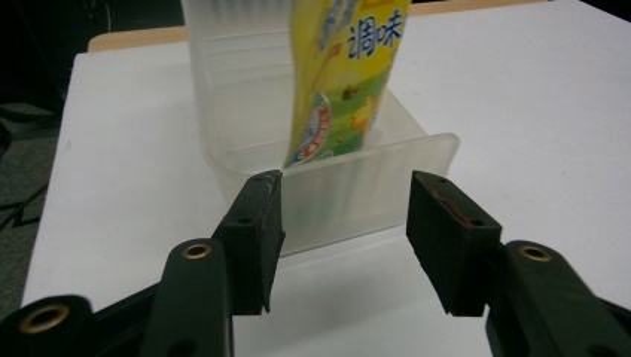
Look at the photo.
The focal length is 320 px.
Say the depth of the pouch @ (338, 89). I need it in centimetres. 18
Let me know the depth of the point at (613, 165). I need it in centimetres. 29
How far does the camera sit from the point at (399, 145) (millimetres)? 162
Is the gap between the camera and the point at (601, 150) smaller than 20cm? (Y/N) N
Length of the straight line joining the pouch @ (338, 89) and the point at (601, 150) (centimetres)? 29
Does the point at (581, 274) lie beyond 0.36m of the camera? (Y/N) N
